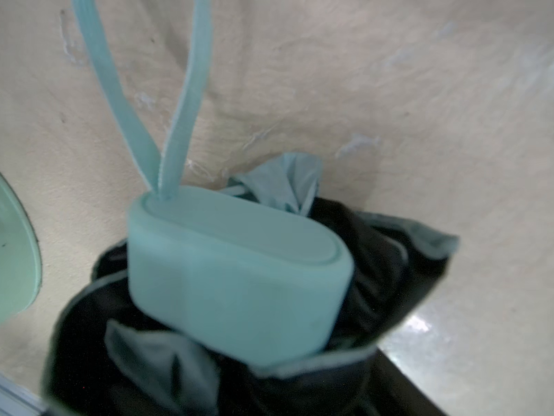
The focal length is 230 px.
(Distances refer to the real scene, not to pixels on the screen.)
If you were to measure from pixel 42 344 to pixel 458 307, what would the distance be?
21.2cm

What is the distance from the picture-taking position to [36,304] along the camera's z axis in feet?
0.378

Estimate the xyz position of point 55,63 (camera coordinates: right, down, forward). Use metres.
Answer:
(-0.084, -0.051, 0.077)

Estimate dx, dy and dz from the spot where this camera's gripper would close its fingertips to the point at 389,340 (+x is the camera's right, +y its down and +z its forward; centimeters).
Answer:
(5.5, 0.0, 0.1)

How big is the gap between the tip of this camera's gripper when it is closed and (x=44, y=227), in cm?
10.8

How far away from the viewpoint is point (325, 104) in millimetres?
74

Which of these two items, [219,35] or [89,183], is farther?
[89,183]

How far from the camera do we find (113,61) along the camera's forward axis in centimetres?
7.5

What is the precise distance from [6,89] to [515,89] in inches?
6.96

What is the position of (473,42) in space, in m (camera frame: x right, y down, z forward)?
(0.052, -0.041, 0.068)

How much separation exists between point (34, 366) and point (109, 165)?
5.87 inches

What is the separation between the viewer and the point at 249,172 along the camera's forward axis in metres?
0.076

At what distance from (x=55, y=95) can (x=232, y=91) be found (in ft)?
0.241

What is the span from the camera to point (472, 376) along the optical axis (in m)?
0.099

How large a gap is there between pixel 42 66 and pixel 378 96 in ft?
0.401

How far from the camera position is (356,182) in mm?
81

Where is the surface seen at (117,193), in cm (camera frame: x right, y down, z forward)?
(-6.8, -0.6, 9.1)

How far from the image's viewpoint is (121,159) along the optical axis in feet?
0.282

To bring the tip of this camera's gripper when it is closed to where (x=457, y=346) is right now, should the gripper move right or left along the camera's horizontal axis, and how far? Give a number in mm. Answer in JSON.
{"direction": "right", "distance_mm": 78}

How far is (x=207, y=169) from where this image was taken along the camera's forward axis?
0.083 metres

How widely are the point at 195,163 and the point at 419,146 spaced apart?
2.91 inches

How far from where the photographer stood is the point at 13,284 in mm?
100

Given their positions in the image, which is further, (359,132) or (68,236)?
(68,236)

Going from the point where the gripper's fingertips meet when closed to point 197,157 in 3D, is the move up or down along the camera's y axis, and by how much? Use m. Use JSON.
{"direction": "up", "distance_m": 0.065}
